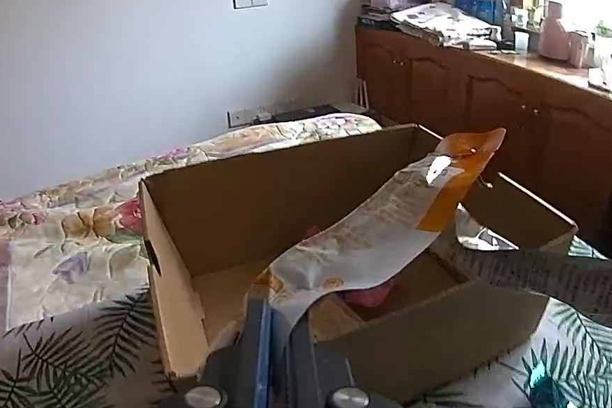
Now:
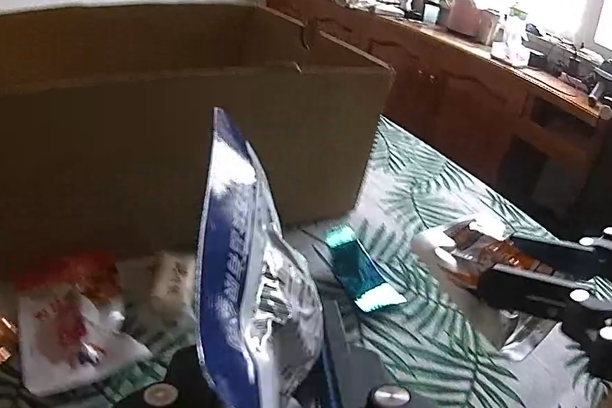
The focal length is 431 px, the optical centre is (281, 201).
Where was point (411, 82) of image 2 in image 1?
[515, 116]
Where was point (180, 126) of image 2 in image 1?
[432, 332]
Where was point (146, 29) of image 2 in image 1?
[321, 169]
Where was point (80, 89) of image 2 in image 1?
[363, 334]
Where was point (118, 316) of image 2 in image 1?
out of view
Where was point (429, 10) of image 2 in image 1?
[519, 37]
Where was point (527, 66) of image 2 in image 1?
out of view
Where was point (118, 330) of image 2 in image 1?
out of view
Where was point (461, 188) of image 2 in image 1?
hidden
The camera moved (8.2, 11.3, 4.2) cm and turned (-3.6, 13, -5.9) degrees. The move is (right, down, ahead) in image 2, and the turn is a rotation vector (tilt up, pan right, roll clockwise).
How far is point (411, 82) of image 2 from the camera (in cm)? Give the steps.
Match in image 1: (515, 116)
Lens distortion: too large to triangulate
Estimated depth ~ 152.3 cm
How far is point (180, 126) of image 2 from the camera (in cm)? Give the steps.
Match in image 1: (432, 332)
Lens distortion: too large to triangulate
Estimated depth ~ 22.6 cm
